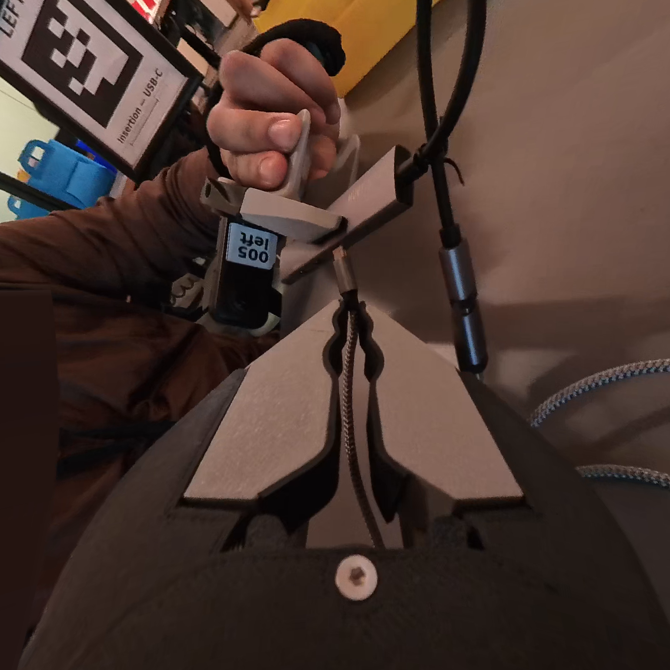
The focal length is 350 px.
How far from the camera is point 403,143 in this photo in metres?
0.262

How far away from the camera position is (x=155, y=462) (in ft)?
0.237

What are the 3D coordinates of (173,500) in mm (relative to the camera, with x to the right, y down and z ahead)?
(-29, 30, 65)

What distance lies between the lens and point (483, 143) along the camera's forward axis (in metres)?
0.207

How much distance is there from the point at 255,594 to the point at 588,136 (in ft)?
0.716

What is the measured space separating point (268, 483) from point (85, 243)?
1.541ft

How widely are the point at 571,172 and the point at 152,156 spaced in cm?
76.9

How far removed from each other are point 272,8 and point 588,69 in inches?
9.35

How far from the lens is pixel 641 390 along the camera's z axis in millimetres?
119

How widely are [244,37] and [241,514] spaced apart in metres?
5.503

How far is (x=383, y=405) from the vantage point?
83 millimetres

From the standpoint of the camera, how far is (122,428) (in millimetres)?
356

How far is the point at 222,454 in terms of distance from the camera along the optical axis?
0.073 m

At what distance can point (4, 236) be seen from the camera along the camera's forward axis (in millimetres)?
395

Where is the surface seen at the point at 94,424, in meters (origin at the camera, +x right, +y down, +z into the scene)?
(-0.235, 0.088, 0.360)

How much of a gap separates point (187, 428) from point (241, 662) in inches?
1.82

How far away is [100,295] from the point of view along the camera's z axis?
0.446m

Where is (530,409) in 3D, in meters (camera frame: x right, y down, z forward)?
(0.083, 0.032, 0.143)
